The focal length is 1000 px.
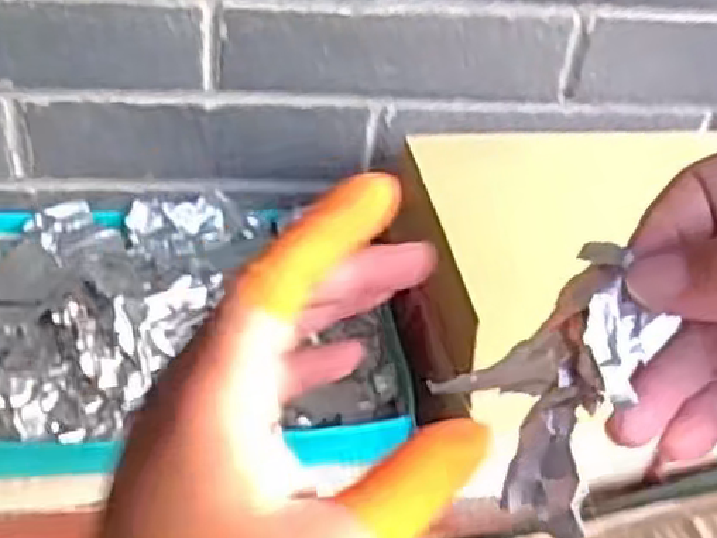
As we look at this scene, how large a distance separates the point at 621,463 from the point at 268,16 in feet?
1.114

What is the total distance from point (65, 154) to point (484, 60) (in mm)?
284

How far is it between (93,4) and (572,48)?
30.5 centimetres

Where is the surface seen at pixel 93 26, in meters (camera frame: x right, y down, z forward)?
(-0.163, -0.149, 0.609)

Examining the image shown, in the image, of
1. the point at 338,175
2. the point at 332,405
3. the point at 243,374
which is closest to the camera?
the point at 243,374

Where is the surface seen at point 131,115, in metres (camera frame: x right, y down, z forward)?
(-0.148, -0.100, 0.646)

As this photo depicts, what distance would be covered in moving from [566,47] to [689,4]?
0.264ft

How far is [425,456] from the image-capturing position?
9.86 inches

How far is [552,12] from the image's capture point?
2.101ft

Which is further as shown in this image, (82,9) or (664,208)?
(82,9)

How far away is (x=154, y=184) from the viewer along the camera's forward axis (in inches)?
26.76

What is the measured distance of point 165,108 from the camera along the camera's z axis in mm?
647

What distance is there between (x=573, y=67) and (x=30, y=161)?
0.365m

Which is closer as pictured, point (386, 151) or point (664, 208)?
point (664, 208)

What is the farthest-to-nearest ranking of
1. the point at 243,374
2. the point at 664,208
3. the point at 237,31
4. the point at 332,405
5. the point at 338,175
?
the point at 338,175 > the point at 237,31 > the point at 332,405 > the point at 664,208 > the point at 243,374

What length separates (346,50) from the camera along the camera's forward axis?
64.3cm

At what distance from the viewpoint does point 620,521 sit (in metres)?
0.497

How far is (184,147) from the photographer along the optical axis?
664 millimetres

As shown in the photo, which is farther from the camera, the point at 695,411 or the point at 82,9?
the point at 82,9

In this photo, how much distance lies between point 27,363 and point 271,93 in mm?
235

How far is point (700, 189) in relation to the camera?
10.53 inches

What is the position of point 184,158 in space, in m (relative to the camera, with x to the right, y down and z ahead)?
(-0.117, -0.074, 0.669)

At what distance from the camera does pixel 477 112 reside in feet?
2.233
